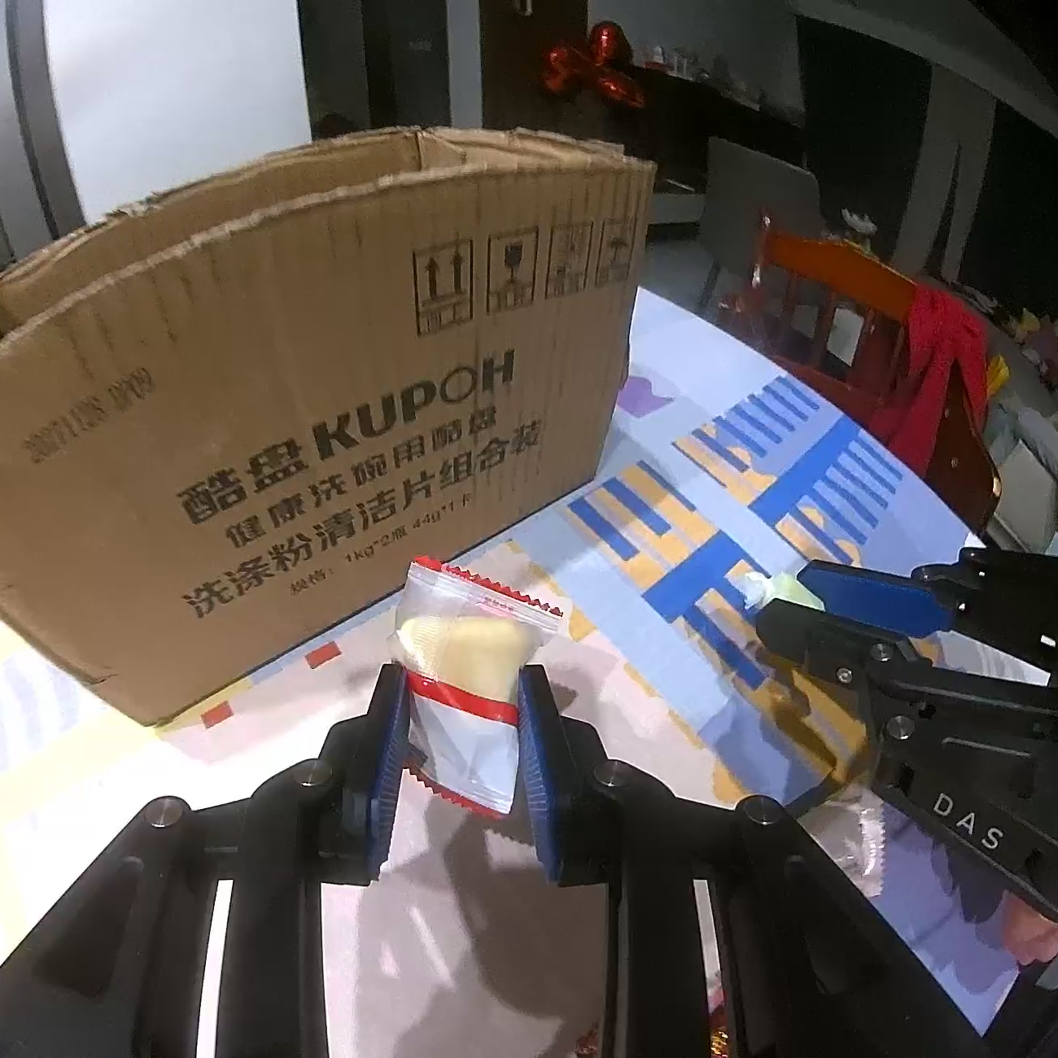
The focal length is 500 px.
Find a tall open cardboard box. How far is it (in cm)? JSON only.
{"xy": [272, 423], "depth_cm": 11.1}
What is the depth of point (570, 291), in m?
0.134
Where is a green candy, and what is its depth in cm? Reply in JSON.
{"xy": [778, 588], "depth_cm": 13.8}
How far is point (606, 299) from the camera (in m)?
0.145
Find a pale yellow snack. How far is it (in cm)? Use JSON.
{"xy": [463, 675], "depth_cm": 11.5}
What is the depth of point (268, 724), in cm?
16.9
